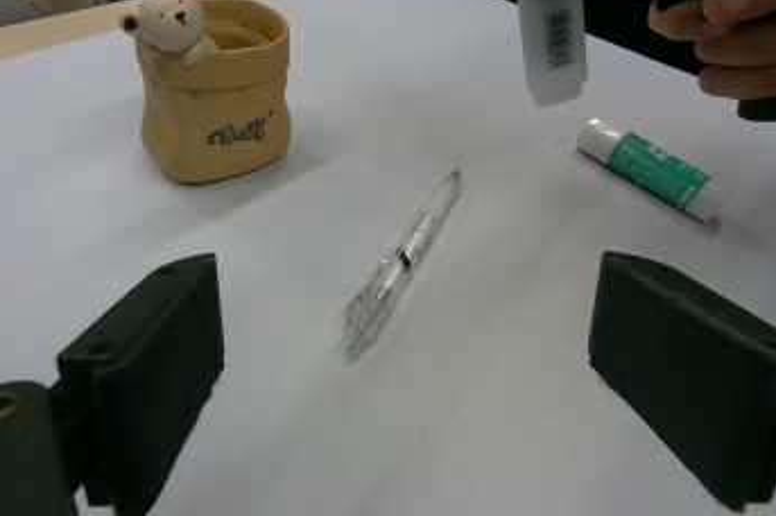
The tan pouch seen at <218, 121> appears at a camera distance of 25 cm.
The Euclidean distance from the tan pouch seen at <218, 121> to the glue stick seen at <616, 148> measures 25 cm.
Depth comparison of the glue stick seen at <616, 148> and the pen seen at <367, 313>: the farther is the glue stick.
